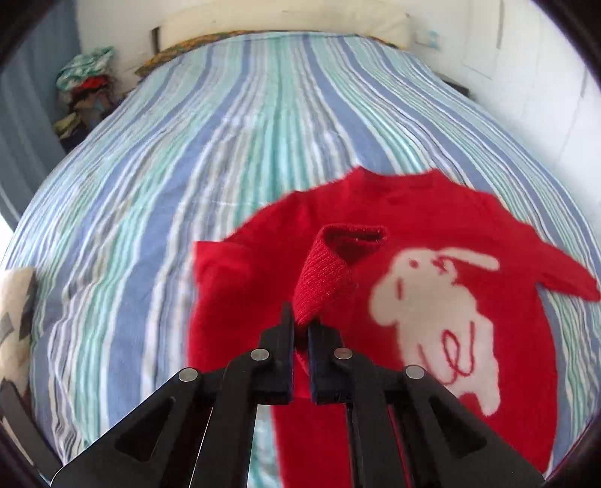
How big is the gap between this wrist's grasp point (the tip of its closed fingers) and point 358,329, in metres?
0.101

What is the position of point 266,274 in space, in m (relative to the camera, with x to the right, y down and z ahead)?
(-0.031, 0.027, 0.228)

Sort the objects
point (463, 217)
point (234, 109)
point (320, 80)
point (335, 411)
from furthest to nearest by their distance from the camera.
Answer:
point (320, 80) → point (234, 109) → point (463, 217) → point (335, 411)

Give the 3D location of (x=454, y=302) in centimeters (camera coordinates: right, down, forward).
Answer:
(17.3, 6.2, 21.0)

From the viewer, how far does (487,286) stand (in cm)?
21.2

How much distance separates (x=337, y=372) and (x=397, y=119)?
0.630 meters

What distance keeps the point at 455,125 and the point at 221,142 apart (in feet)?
2.204

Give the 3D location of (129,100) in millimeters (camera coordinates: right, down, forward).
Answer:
(-936, -815, 840)

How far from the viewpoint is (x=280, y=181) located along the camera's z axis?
344 millimetres

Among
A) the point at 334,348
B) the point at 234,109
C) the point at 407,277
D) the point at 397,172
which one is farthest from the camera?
the point at 234,109

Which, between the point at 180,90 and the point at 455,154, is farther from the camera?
the point at 180,90

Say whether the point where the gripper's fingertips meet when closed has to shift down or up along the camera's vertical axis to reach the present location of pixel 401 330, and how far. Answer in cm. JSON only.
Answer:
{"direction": "down", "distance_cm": 4.7}

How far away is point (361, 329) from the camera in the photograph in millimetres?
203

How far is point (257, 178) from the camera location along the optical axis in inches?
13.79

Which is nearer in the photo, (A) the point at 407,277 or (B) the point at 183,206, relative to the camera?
(A) the point at 407,277

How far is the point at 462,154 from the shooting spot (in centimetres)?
40.3

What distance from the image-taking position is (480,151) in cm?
42.3

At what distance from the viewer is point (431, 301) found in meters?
0.215

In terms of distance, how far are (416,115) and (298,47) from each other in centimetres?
89.9

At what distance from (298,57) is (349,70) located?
0.947ft

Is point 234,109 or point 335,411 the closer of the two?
point 335,411

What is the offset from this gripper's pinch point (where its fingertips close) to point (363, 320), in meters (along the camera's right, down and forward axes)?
(0.063, 0.035, 0.078)

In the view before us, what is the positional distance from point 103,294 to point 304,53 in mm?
1335

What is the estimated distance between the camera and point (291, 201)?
30.0 cm

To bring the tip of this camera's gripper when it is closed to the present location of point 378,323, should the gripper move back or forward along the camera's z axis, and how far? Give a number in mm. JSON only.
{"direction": "forward", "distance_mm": 76}

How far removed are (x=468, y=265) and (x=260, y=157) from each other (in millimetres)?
370

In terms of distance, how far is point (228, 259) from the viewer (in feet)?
0.696
